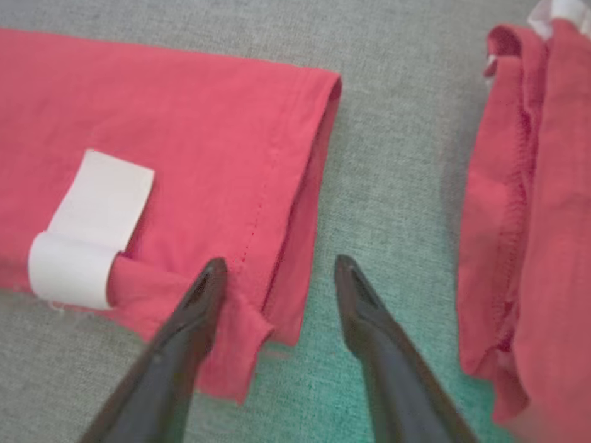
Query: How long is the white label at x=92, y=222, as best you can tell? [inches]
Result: About 2.3 in.
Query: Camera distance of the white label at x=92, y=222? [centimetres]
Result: Close to 11.7 cm.
